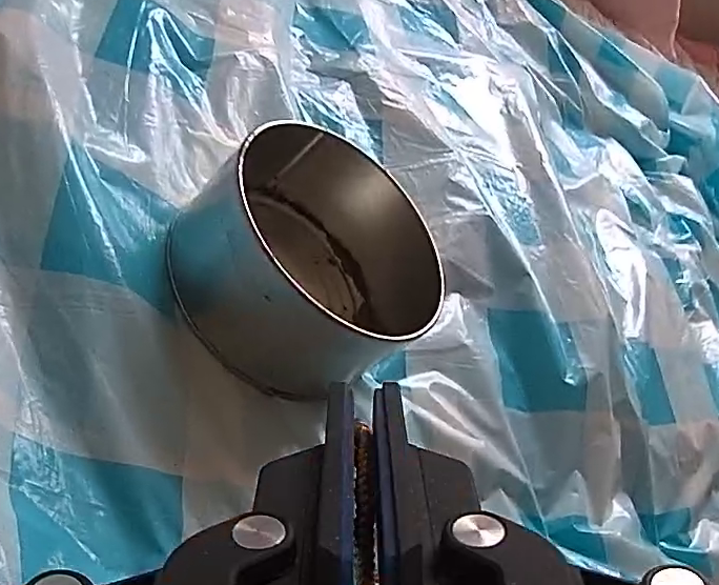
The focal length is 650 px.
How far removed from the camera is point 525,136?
44.1cm

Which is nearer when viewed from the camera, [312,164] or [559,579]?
[559,579]

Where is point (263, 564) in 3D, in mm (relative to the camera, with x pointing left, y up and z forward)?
(12, -34, 76)

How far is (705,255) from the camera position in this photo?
0.597m

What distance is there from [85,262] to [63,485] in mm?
74

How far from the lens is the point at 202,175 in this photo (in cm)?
26.5

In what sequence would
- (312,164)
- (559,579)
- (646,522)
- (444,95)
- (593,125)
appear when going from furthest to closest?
(593,125), (444,95), (646,522), (312,164), (559,579)

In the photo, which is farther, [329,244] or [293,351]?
[329,244]

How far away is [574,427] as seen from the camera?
0.317 metres

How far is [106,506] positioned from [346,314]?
5.52 inches

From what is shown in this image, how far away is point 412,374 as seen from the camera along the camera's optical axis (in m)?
0.287

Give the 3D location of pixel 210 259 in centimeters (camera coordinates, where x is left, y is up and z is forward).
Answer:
(5.0, 1.1, 21.4)

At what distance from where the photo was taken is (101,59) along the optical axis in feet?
0.816

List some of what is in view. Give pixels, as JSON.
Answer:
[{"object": "silver round tin", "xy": [305, 271]}, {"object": "thin gold cord bracelet", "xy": [362, 502]}]

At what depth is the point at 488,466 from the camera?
275mm

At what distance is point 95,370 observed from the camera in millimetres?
184

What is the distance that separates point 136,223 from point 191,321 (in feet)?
0.136

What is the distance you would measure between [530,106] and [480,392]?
267 millimetres
